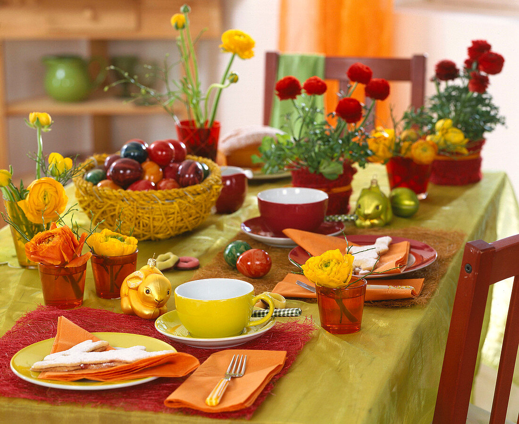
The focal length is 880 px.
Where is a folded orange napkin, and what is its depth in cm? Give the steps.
Location: (120, 371)
Opposite edges: (50, 351), (195, 368)
Span in pixels = sqrt((195 - 50)^2 + (368 - 351)^2) = 146 px
True span ≈ 16.5 cm
Distance from the camera = focal length * true span / span in pixels = 880 * 16.5 / 146 = 99.5 cm
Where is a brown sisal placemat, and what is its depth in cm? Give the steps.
Location: (284, 267)
Opposite edges: (195, 273), (452, 256)
Span in pixels = sqrt((452 - 195)^2 + (273 - 256)^2) = 258 px
True span ≈ 39.1 cm
Distance from the camera = focal length * true span / span in pixels = 880 * 39.1 / 258 = 133.4 cm
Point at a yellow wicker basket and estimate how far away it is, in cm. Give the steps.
Location: (149, 205)
Opposite edges: (79, 205), (216, 201)
Span in pixels = sqrt((216 - 79)^2 + (205 - 201)^2) = 137 px
True span ≈ 21.7 cm
Distance from the camera = focal length * true span / span in pixels = 880 * 21.7 / 137 = 139.4 cm
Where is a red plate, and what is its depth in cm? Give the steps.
Location: (413, 259)
Opposite edges: (290, 251), (437, 255)
Span in pixels = sqrt((437 - 290)^2 + (255 - 251)^2) = 147 px
True span ≈ 21.9 cm
Distance from the camera = focal length * true span / span in pixels = 880 * 21.9 / 147 = 131.1 cm
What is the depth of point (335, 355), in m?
1.06
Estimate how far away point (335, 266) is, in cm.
107.2
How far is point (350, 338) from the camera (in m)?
1.10
